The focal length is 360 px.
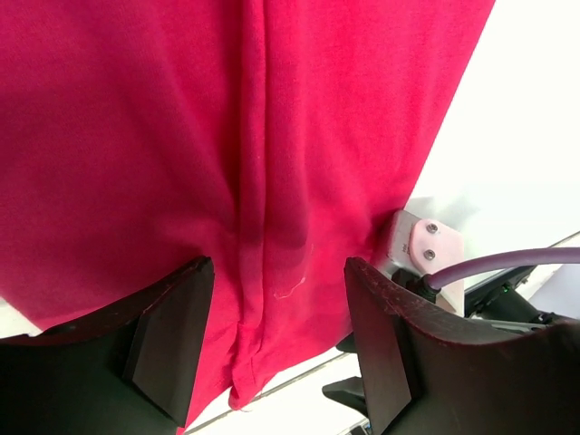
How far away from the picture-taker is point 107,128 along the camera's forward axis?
9.8cm

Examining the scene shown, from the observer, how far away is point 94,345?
0.069 m

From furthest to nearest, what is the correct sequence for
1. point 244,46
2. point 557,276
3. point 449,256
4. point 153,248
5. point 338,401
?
point 557,276
point 338,401
point 449,256
point 153,248
point 244,46

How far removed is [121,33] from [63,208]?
56 millimetres

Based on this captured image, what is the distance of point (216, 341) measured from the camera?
19.2 centimetres

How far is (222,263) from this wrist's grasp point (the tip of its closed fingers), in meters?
0.027

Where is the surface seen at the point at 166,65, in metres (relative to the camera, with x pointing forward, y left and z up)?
(0.092, 0.033, 0.041)

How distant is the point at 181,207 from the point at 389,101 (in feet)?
0.305

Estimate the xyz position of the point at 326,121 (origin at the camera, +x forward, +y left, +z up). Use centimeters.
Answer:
(13.6, -1.3, 3.9)

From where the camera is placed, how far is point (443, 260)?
18.3cm

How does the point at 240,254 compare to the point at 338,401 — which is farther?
the point at 338,401

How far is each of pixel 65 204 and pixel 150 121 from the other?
3.7 centimetres

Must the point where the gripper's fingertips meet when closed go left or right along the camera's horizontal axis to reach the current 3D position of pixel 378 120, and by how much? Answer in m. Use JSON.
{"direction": "right", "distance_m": 0.042}

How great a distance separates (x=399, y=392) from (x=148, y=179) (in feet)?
0.319

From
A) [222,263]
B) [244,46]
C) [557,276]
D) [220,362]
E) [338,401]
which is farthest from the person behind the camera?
[557,276]

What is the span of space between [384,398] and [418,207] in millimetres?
154

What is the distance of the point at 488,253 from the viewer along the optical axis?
15.57 inches

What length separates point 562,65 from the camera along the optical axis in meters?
0.204

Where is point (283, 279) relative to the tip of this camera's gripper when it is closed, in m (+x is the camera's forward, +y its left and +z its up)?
(0.017, -0.002, -0.010)

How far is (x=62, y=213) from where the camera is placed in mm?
108

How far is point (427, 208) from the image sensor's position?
0.241 meters

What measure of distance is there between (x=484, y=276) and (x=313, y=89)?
46.4 centimetres

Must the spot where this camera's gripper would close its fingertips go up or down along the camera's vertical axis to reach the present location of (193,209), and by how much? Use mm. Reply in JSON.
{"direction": "up", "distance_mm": 21}

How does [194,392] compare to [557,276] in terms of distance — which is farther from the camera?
[557,276]

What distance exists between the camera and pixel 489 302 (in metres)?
0.503

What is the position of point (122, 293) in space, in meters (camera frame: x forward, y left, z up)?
(0.140, 0.068, -0.028)

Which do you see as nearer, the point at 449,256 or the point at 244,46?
the point at 244,46
